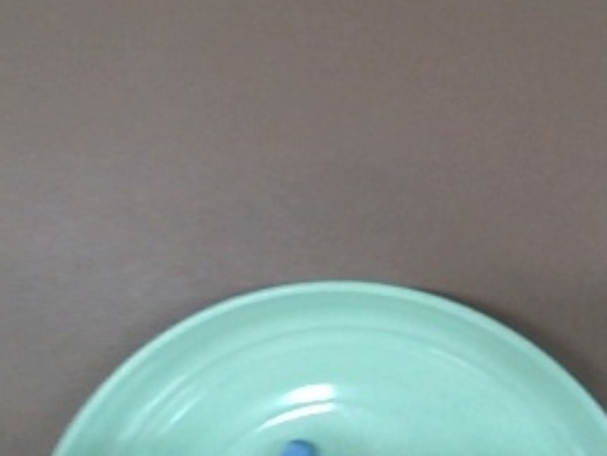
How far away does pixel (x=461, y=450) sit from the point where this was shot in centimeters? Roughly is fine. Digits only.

27

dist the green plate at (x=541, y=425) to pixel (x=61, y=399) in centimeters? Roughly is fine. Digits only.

16

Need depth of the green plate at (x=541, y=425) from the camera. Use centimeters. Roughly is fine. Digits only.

26

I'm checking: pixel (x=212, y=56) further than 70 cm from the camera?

Nope.

